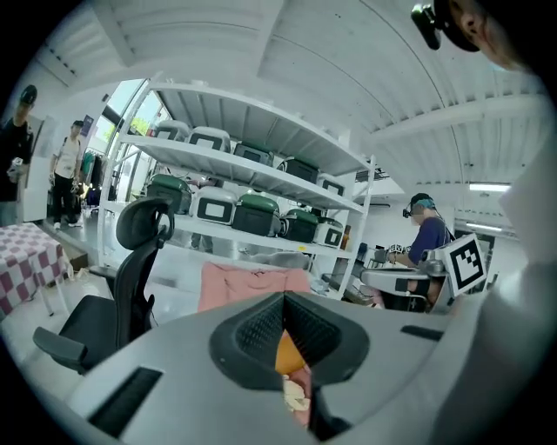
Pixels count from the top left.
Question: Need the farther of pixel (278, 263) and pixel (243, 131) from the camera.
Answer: Pixel (278, 263)

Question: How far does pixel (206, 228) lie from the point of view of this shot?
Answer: Around 0.66 m

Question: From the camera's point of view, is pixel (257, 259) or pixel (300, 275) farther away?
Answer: Pixel (257, 259)

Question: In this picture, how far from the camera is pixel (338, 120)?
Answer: Around 1.39 m

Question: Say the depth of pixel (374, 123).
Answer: Around 1.38 m

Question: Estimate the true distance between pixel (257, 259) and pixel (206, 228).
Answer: Around 0.92 m

